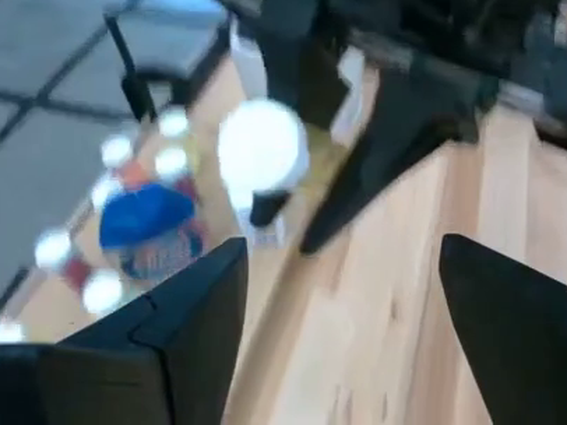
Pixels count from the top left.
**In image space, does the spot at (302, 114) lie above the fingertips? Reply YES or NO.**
YES

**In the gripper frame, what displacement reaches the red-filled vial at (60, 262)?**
18.9 centimeters left; 11.6 centimeters down; 19.3 centimeters forward

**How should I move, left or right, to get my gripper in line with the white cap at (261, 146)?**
left

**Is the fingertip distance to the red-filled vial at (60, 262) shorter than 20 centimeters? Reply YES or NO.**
NO

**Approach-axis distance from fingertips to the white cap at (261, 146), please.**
6.8 centimeters

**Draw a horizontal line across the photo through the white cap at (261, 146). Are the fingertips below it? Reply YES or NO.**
YES

